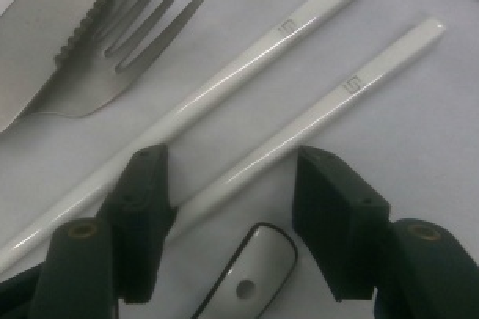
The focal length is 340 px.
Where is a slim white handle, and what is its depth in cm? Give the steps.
Location: (401, 54)
Endpoints: (172, 226), (440, 23)
Size in the image = sqrt((440 - 172)^2 + (226 - 23)^2) = 336 px
True size ≈ 10.7 cm
Distance from the camera = focal length * true size / size in the image = 340 * 10.7 / 336 = 10.8 cm
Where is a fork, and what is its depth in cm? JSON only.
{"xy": [98, 69], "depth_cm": 10.8}
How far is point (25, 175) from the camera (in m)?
0.111
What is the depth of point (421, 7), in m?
0.108
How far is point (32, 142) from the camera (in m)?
0.111
